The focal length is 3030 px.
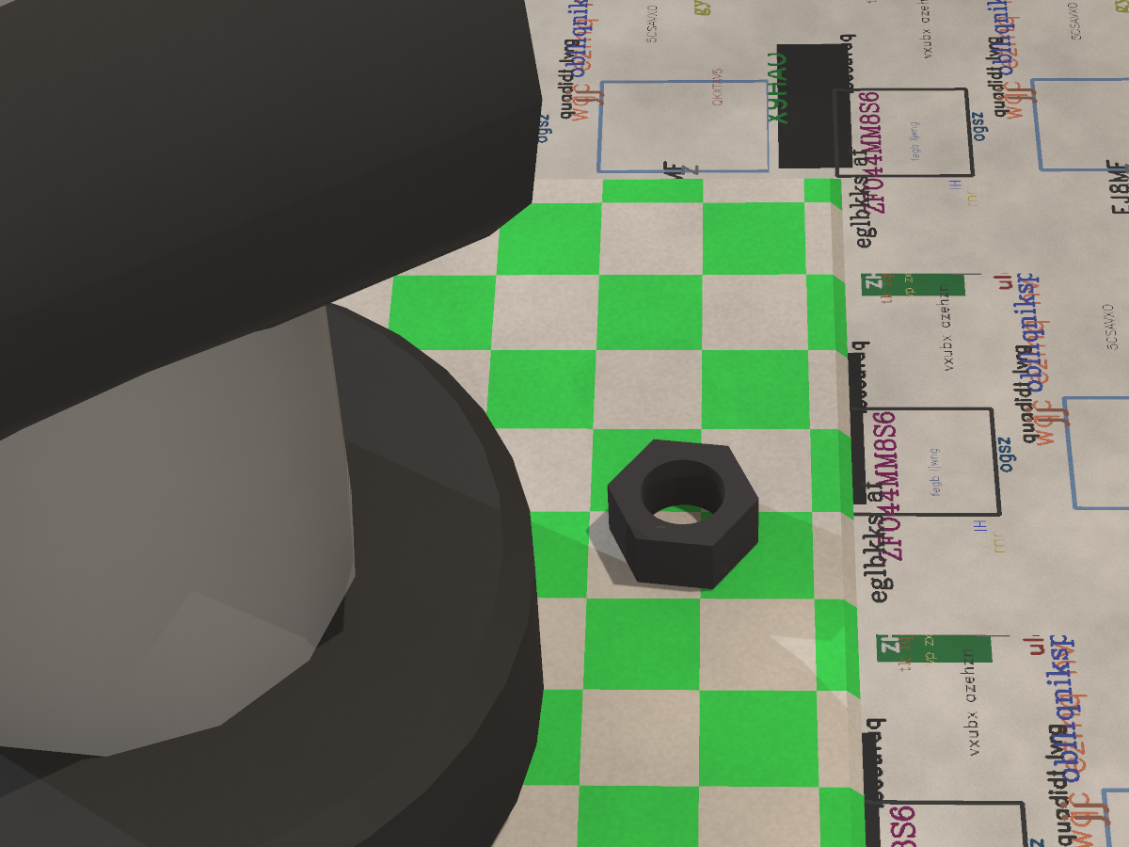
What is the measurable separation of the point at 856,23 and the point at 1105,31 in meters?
0.121

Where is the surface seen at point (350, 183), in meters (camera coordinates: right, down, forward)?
(-0.022, -0.025, 0.318)

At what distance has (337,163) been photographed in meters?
0.316

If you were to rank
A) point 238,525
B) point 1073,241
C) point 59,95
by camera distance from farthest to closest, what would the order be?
point 1073,241 > point 238,525 > point 59,95

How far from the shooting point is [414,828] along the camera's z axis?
1.262 feet

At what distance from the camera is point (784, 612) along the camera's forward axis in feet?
1.437

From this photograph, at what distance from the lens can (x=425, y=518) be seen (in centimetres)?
40.7

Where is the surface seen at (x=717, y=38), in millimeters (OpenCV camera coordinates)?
(75, -189, 1489)

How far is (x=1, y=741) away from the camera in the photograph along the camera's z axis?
0.383m

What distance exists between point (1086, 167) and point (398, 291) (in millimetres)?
976

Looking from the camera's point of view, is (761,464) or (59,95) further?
(761,464)

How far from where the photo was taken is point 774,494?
0.453 m

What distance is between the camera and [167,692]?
0.377m

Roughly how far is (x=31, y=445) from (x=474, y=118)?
0.063 m

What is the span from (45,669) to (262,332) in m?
0.054

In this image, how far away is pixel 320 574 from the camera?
38.7 centimetres

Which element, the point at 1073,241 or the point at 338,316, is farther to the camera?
the point at 1073,241
